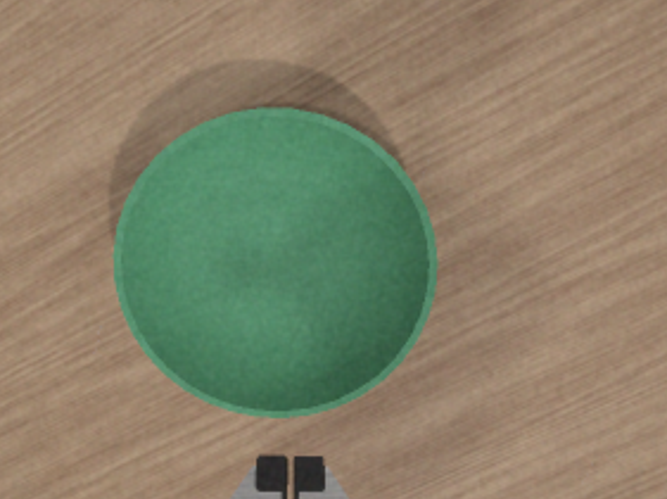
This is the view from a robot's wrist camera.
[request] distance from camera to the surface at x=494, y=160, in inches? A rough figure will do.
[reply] 10 inches
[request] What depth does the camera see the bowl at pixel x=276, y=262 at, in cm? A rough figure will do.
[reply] 26 centimeters
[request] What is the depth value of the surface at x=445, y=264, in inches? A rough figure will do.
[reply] 11 inches
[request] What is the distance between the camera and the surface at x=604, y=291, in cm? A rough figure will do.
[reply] 28 centimeters
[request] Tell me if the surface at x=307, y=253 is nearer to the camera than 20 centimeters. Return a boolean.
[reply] False
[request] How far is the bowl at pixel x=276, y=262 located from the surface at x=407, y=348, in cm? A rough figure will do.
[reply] 6 centimeters
